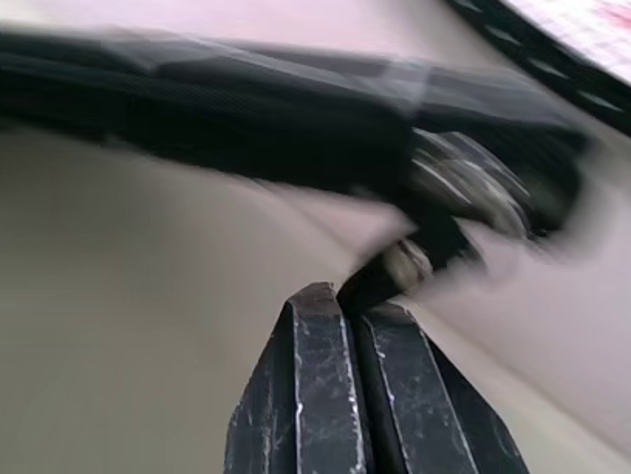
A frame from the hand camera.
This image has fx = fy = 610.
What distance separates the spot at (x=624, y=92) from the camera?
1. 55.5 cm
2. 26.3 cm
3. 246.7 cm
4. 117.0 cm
2
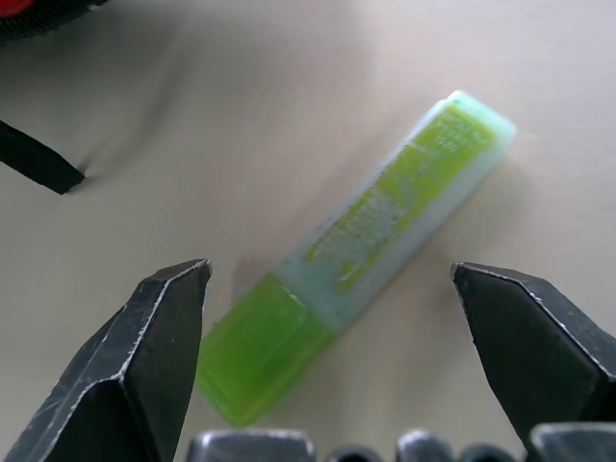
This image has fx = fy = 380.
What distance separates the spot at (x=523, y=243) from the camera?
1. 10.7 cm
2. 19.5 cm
1
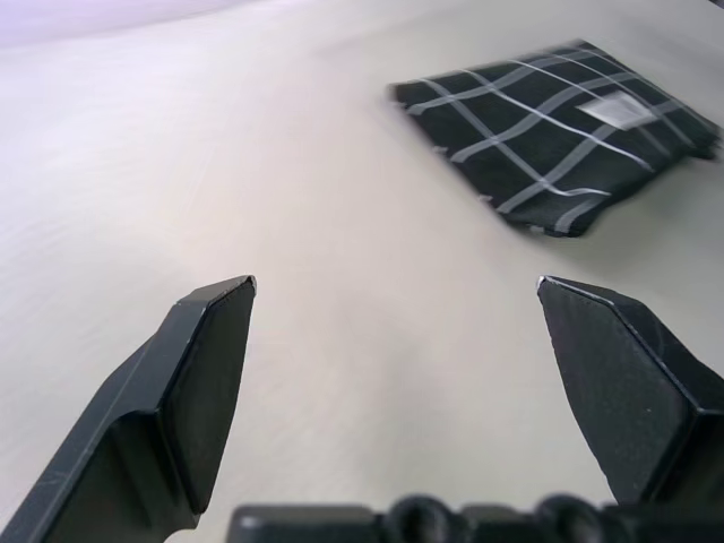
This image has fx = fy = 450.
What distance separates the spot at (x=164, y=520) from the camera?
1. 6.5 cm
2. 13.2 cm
1
